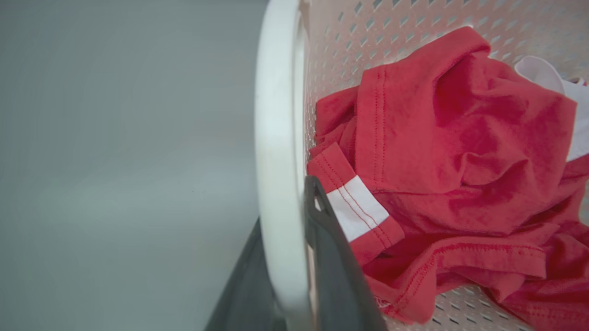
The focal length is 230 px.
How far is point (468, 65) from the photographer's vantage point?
136 millimetres

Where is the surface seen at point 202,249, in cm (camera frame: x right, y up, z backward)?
(-14.6, -11.7, -34.5)

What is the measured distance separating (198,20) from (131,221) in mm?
371

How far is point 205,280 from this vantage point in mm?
340

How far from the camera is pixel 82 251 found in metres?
0.33

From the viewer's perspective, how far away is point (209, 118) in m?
0.38

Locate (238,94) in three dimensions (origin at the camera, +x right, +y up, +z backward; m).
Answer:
(-0.101, 0.144, -0.393)

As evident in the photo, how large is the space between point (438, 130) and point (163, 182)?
1.237 feet

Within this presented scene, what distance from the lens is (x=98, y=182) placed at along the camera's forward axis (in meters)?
0.35

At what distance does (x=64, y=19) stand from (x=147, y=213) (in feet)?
1.31

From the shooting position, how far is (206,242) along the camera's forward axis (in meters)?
0.35

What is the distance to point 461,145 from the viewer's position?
0.14 m

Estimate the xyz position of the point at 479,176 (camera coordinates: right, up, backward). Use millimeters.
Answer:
(117, -1, -138)

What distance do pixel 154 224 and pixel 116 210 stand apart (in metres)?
0.07

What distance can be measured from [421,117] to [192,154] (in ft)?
1.13

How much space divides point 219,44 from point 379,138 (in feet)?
1.29

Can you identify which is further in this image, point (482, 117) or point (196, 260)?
point (196, 260)

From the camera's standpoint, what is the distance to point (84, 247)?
1.100 feet

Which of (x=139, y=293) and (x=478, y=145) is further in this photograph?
(x=139, y=293)

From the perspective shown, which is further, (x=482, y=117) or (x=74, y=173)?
(x=74, y=173)

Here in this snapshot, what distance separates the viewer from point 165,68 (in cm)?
38.5
